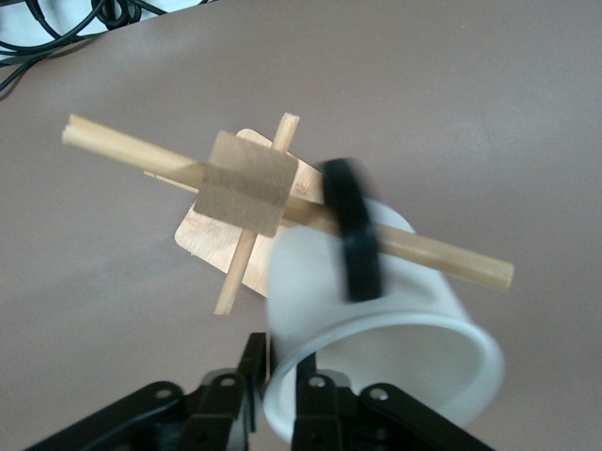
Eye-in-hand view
Tell me if the spot at pixel (x=508, y=71) is nearer to the camera than 30 inches.
(A) No
(B) Yes
Answer: B
In this picture, how far from the camera is the rack peg located at (x=442, y=254)?
(A) 7.5 inches
(B) 4.7 inches
Answer: B
Need the farther of the spot at pixel (x=324, y=253) and the black handle located at (x=354, y=231) from the camera.
(A) the black handle located at (x=354, y=231)
(B) the spot at pixel (x=324, y=253)
Answer: B
What depth would a depth sensor at the camera report for the spot at pixel (x=273, y=317)?
(A) 6.4 inches
(B) 9.2 inches
Answer: A
Find the distance between the spot at pixel (x=327, y=302) and the camera.
(A) 3.5 inches
(B) 5.7 inches
Answer: B
How far is the spot at pixel (x=16, y=49) from where the picture was taken?
(A) 58.5 inches
(B) 30.6 inches
(C) 16.0 inches
Answer: C
Find the depth of the spot at pixel (x=148, y=318).
(A) 69.4 inches
(B) 34.5 inches
(C) 17.1 inches
(D) 8.5 inches
Answer: C
Estimate depth: the spot at pixel (x=42, y=254).
(A) 34.3 inches
(B) 16.7 inches
(C) 24.0 inches
Answer: B
